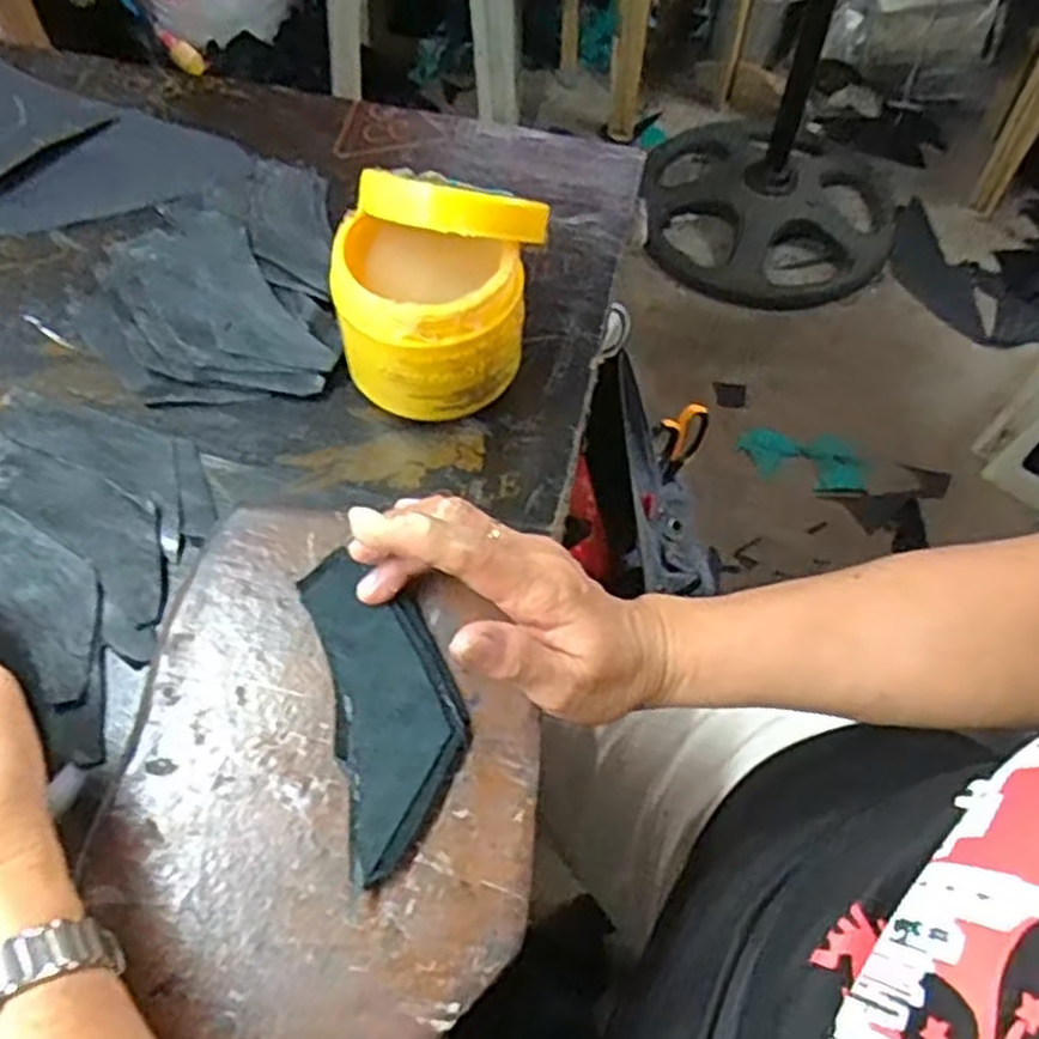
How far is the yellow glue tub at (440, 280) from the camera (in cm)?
44.1
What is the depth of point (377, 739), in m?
0.365
